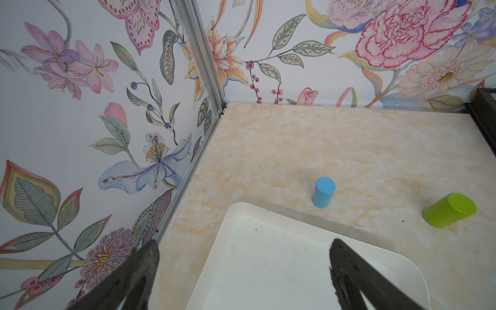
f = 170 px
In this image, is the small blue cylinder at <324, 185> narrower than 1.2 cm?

No

